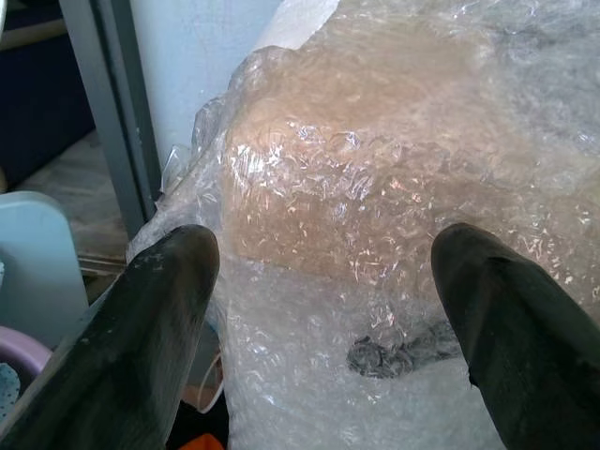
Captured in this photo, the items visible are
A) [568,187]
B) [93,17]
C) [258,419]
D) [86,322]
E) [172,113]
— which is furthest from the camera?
[172,113]

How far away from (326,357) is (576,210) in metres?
0.092

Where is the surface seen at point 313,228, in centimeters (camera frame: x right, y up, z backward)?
(0.2, -0.2, -11.2)

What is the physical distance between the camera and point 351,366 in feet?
0.438

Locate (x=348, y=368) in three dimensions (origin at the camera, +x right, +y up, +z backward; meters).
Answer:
(0.016, -0.053, -0.135)

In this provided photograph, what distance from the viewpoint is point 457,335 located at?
8.9 cm

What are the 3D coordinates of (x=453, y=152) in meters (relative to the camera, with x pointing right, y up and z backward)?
(0.040, 0.019, -0.102)

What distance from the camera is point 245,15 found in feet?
1.882

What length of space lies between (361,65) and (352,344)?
0.304ft

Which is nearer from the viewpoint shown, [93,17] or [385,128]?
[385,128]

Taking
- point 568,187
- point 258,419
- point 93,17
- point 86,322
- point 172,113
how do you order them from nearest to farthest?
point 86,322 < point 568,187 < point 258,419 < point 93,17 < point 172,113

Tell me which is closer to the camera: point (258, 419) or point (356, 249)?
point (356, 249)

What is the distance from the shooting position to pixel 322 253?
11.4cm

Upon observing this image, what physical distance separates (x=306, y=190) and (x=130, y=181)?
0.700m

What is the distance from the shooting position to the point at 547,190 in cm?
10.4

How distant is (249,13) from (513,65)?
21.59 inches

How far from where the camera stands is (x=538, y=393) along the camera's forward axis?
0.201ft

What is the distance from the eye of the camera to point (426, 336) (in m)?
0.119

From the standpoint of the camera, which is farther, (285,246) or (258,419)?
(258,419)

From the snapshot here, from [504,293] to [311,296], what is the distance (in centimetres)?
6.7

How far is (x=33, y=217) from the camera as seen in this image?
0.360m

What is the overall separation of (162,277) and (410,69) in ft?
0.314

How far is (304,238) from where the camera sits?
113mm
